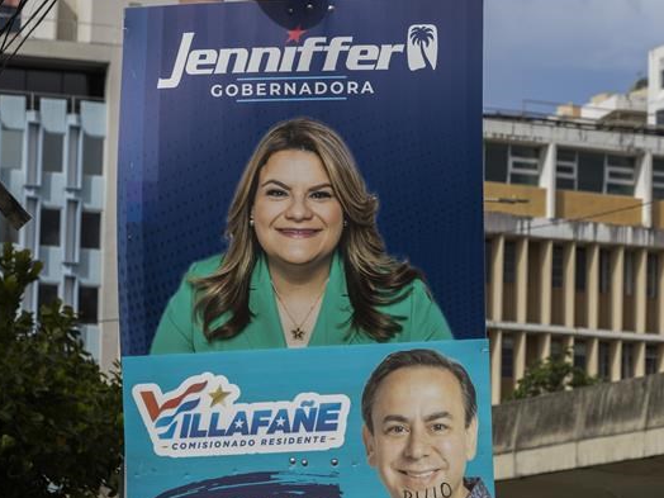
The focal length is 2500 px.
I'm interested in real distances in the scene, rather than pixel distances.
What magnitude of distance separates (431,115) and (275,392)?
1.36 m

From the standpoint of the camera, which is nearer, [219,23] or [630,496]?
[219,23]

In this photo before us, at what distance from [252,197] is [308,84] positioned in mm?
548

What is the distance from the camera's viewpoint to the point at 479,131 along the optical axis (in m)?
10.6

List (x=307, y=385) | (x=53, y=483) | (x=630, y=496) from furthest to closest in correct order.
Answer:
(x=630, y=496) → (x=53, y=483) → (x=307, y=385)

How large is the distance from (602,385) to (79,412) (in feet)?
24.2

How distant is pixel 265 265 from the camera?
35.4 ft

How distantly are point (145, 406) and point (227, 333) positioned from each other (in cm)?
47

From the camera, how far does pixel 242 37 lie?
35.2 ft

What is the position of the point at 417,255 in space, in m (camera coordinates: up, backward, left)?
(-0.03, -10.74, -0.37)

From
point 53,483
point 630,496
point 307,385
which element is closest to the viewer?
point 307,385

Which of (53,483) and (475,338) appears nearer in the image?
(475,338)

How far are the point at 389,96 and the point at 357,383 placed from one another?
4.06ft

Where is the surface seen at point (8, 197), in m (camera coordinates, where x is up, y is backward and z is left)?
(0.31, -14.76, 1.92)

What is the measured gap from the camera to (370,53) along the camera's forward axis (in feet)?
35.0

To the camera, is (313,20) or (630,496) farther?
(630,496)

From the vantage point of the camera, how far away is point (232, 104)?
10.8m

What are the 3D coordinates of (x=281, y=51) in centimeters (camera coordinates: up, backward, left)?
(85, -1071, 21)

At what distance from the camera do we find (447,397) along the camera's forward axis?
34.9 ft

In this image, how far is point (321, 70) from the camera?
1071 cm

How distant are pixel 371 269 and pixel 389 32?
3.34 feet

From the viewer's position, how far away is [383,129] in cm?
1075

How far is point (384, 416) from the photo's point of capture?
34.8 feet
